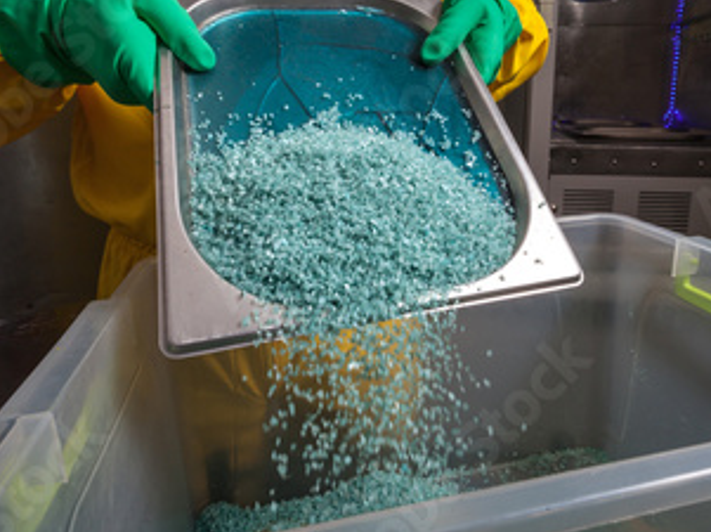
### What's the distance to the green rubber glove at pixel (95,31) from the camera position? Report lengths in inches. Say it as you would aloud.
Nineteen inches.

